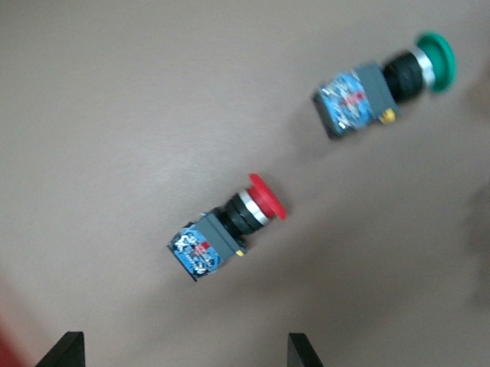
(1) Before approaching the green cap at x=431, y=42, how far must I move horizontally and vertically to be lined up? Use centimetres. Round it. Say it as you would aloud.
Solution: Right fourteen centimetres, up sixteen centimetres
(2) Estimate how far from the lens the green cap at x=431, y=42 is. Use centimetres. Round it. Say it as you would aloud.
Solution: Twenty-one centimetres
